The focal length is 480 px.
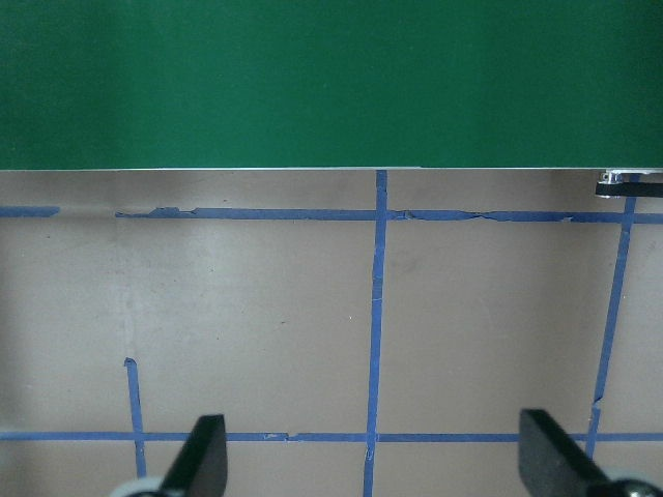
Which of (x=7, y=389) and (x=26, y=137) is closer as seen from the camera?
(x=26, y=137)

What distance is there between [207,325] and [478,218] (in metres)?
0.285

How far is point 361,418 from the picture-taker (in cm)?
50.3

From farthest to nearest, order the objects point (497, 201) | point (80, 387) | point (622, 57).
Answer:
1. point (80, 387)
2. point (497, 201)
3. point (622, 57)

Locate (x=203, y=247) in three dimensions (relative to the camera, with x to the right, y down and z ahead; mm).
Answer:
(-129, 3, 460)

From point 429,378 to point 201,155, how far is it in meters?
0.313

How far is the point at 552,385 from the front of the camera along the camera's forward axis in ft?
1.636

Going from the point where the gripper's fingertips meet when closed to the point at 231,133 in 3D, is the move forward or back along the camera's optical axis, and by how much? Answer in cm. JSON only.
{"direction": "forward", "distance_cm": 20.6}

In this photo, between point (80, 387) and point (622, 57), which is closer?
point (622, 57)

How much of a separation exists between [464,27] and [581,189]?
20.3 centimetres

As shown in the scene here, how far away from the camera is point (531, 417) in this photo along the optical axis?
13.8 cm

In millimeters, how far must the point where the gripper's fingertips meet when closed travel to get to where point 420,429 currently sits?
381

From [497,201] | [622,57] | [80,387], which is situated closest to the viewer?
[622,57]

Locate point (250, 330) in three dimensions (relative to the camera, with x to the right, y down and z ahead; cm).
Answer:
(-8.8, 8.6, 47.9)

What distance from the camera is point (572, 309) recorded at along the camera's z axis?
0.480 meters

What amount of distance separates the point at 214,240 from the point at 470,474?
371 mm

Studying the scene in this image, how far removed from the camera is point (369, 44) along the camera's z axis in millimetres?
354

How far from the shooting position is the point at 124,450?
1.664ft

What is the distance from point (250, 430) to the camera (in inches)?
19.84

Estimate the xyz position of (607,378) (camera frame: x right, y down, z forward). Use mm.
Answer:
(282, 139, 498)

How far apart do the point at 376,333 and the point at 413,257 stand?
0.087m

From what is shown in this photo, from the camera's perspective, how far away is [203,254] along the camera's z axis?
46.1cm

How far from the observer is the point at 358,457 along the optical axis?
0.514m

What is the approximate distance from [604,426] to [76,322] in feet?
1.835

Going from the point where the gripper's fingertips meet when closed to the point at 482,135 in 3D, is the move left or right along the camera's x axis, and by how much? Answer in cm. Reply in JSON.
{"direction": "right", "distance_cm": 10.0}

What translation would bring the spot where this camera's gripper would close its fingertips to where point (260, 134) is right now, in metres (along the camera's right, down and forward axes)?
(-0.070, -0.145, 0.207)

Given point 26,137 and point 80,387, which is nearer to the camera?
point 26,137
